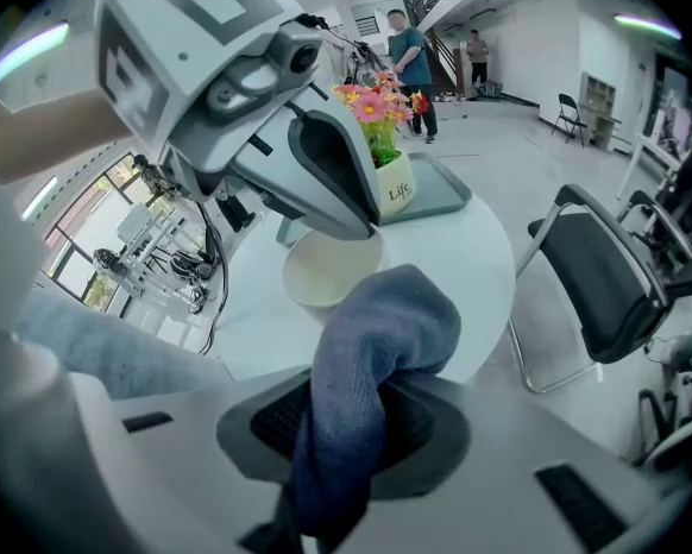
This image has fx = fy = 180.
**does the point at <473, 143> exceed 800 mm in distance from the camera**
yes

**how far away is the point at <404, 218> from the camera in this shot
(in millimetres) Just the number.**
256

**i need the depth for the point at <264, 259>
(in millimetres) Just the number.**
309

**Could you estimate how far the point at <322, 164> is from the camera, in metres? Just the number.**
0.111

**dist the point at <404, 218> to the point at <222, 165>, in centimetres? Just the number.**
24.3

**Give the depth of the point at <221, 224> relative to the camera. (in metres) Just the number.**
2.248

